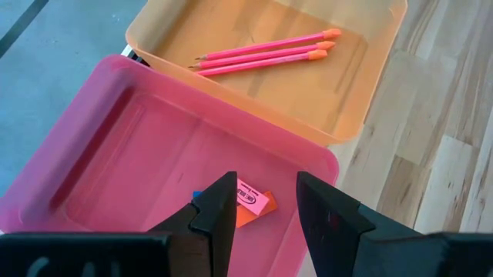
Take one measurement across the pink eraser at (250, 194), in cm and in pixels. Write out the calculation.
Physical span ~ 2.0 cm
Edge pixels: (243, 205), (254, 189)
Span in pixels = sqrt((254 - 243)**2 + (205 - 189)**2) = 19 px
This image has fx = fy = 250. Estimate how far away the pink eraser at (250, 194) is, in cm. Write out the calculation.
Distance from the camera = focal length * physical span / span in pixels = 250 * 2.0 / 19 = 26.3 cm
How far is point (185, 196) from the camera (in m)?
0.28
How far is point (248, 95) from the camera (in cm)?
30.6
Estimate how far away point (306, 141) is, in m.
0.23
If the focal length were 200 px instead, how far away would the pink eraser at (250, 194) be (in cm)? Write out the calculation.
Distance from the camera = focal length * physical span / span in pixels = 200 * 2.0 / 19 = 21.1 cm
